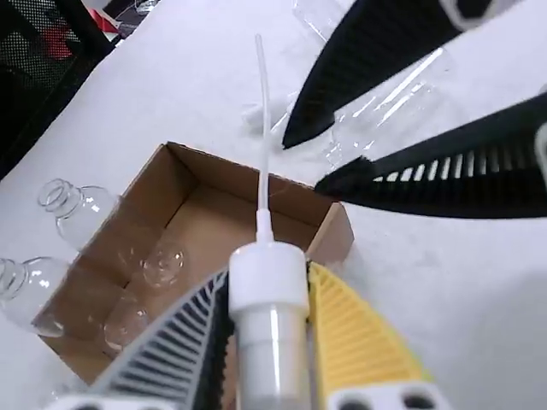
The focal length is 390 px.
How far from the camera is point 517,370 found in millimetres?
194

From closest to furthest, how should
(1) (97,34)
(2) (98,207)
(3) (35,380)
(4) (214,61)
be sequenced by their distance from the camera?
1. (2) (98,207)
2. (3) (35,380)
3. (4) (214,61)
4. (1) (97,34)

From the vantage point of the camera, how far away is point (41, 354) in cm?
28.3

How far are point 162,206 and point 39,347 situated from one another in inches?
5.38

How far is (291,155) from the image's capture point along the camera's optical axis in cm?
31.0

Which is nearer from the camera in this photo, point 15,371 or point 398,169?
point 398,169

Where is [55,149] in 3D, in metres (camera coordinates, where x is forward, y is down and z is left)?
(0.412, -0.061, 0.231)

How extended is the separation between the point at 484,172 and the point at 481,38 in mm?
291

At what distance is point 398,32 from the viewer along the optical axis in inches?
2.97

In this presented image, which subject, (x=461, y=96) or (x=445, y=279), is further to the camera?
(x=461, y=96)

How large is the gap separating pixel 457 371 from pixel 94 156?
35.6 cm

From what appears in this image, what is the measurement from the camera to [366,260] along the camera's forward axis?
248 millimetres

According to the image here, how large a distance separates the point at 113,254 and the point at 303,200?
13.0 centimetres

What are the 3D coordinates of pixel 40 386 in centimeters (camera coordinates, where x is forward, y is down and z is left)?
(27.1, 12.6, 16.4)

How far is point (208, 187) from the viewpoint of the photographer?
1.040 feet

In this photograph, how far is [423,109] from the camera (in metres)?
0.293

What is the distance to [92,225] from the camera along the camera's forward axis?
22.7 centimetres

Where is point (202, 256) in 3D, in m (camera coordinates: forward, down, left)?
(0.283, 0.037, 0.052)

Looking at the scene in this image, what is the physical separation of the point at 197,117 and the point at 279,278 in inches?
11.78

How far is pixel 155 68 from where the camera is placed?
43.0 centimetres

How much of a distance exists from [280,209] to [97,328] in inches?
6.13

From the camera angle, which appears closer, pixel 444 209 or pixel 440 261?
pixel 444 209

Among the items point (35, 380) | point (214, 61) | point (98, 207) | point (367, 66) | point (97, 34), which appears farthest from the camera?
point (97, 34)
